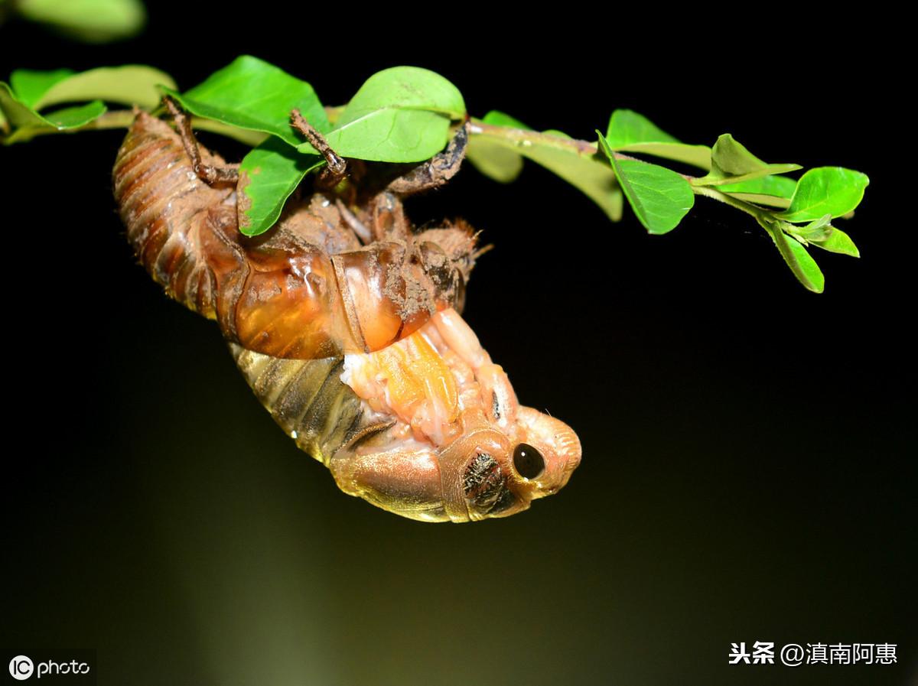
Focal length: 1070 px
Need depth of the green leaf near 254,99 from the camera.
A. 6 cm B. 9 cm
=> B
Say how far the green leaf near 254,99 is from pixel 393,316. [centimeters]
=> 2 cm
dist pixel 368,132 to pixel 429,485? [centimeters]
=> 3 cm
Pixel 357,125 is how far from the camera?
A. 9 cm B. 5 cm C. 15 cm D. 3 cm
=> A
